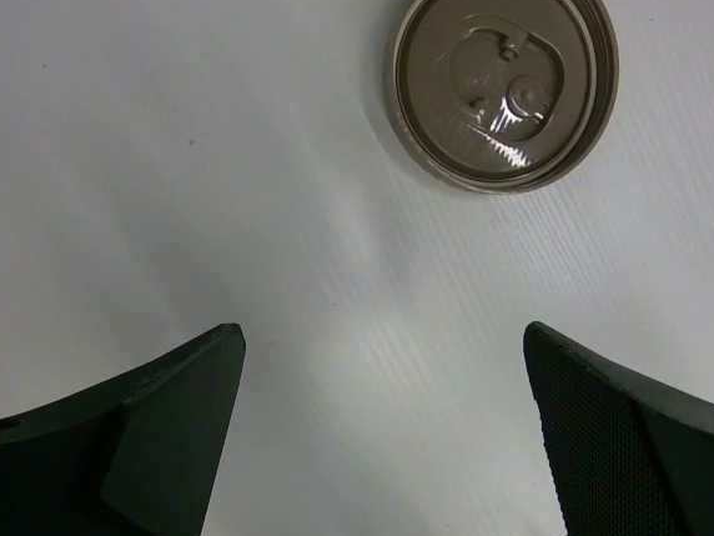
estimated depth of point (512, 63) = 24 centimetres
farther object (point (86, 426) | the brown lid seen at (503, 78)) = the brown lid seen at (503, 78)
distance from camera to point (350, 429) = 26 centimetres
point (527, 75) depth value = 24 centimetres
point (449, 213) depth value = 25 centimetres
far object point (576, 514) vs point (286, 59) = point (286, 59)
point (86, 426) → the brown lid seen at (503, 78) length = 24 centimetres
d(point (576, 514), point (286, 59)) = 22 centimetres
